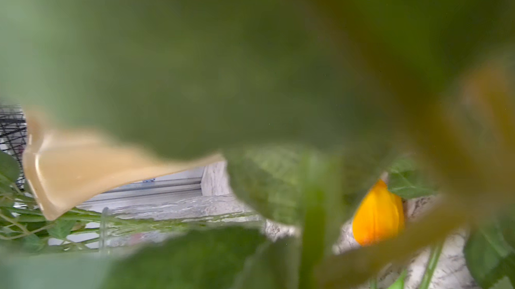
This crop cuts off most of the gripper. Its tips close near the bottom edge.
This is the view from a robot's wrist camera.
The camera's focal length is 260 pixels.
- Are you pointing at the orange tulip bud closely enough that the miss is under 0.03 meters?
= No.
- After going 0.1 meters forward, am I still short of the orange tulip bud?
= No.
